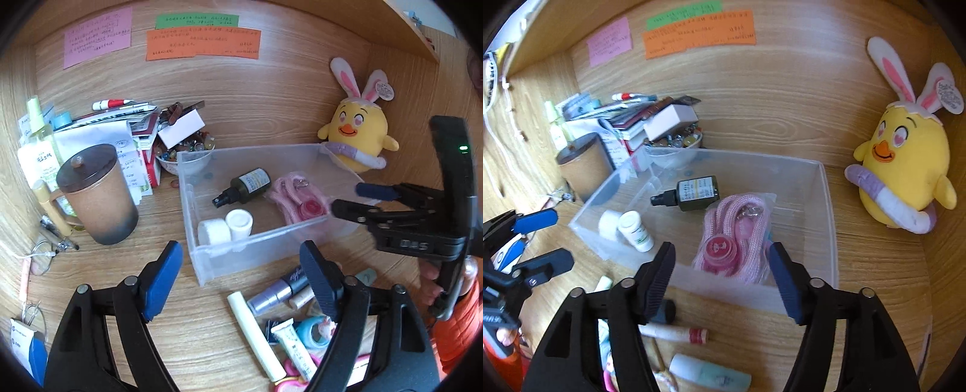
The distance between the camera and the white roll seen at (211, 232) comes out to 17.6 centimeters.
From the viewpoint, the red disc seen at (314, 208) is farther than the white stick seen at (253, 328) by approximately 9.3 centimeters.
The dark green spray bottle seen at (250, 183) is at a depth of 26.1 centimeters.
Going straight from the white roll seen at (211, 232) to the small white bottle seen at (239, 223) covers 3.3 centimeters.
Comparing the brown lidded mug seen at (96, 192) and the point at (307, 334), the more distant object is the brown lidded mug seen at (96, 192).
